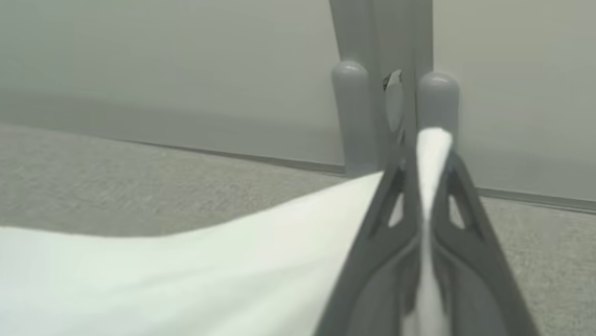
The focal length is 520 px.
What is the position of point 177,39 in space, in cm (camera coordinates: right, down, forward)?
(-11.8, -12.9, 54.3)

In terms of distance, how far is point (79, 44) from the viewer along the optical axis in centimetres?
59.3

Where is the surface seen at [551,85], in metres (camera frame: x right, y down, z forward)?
(0.225, -0.072, 0.426)

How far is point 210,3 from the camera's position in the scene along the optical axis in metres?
0.50

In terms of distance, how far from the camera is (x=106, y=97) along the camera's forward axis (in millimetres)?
639

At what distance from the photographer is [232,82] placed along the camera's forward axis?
1.831 feet

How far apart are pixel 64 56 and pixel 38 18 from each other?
4.6cm

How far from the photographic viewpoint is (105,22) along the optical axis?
21.96 inches

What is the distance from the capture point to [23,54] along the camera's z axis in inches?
24.92

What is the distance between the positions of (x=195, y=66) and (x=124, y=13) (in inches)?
3.22

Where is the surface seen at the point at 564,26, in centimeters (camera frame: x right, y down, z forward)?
(21.6, -11.4, 38.4)

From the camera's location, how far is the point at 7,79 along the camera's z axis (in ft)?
2.20

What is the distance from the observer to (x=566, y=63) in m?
0.41

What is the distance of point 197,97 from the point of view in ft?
1.95
